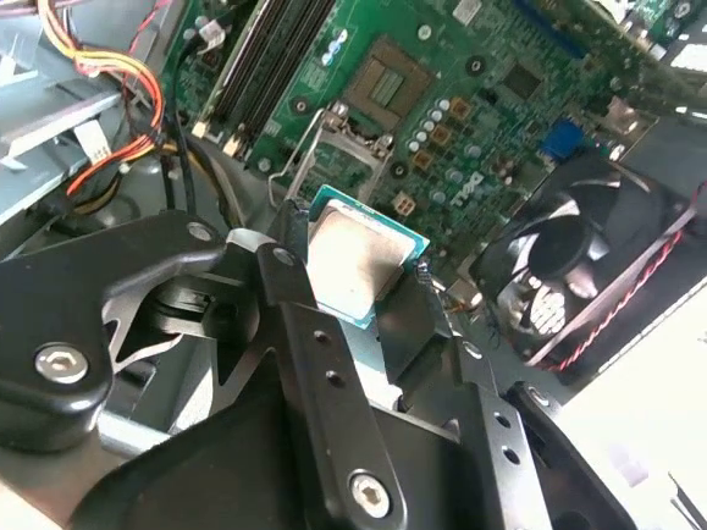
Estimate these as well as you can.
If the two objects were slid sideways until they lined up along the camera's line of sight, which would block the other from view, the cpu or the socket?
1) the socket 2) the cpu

2

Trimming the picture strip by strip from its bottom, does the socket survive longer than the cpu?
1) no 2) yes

2

